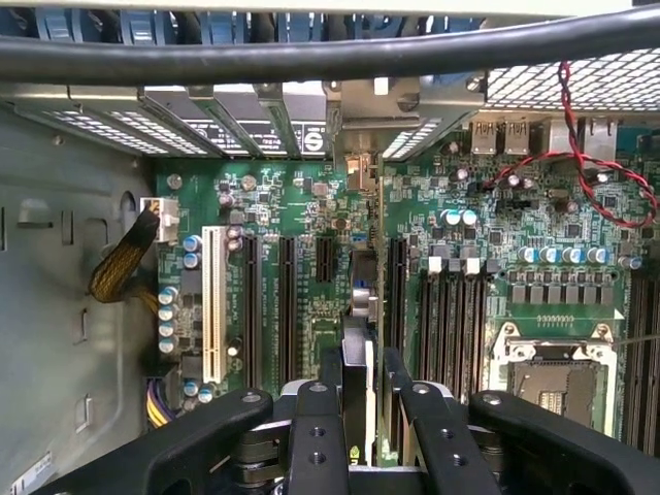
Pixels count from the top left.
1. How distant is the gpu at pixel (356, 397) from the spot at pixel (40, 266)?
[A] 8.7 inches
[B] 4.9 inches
B
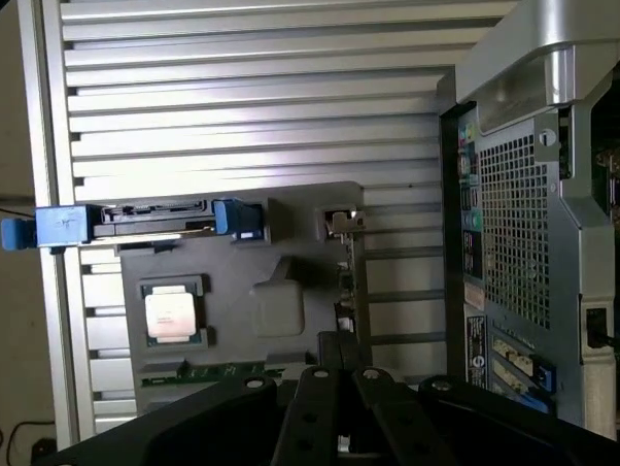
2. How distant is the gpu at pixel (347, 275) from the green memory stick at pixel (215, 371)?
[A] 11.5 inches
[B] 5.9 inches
B
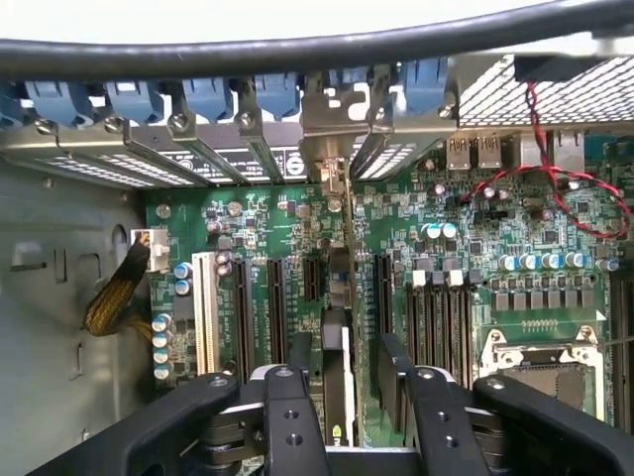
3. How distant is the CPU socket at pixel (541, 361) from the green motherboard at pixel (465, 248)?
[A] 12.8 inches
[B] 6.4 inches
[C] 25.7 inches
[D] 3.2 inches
D
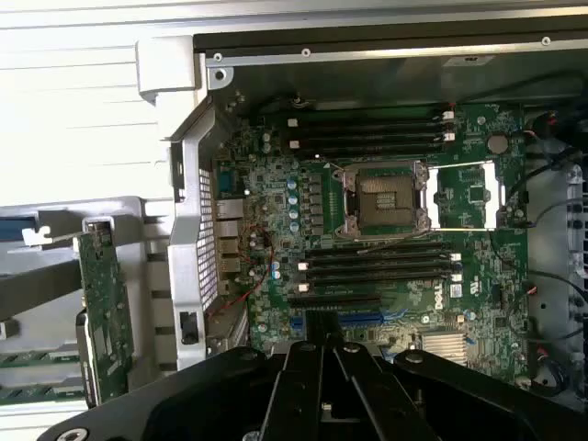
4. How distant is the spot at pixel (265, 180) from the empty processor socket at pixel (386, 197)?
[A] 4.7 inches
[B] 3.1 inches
A
